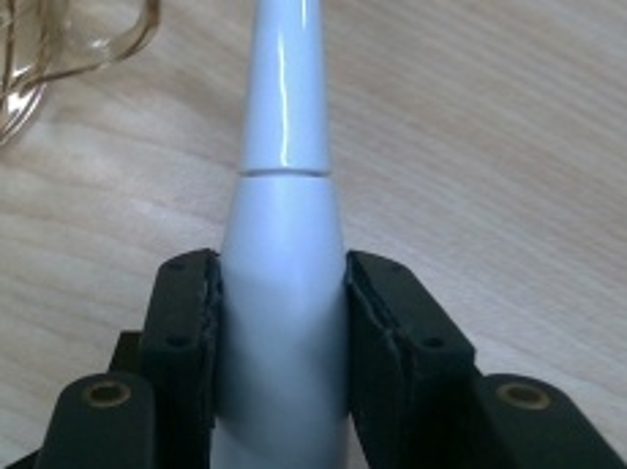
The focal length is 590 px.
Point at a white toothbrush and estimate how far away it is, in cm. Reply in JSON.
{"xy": [282, 194], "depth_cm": 9.1}
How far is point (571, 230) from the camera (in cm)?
13.2
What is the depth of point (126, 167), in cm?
13.6
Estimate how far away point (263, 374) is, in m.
0.090
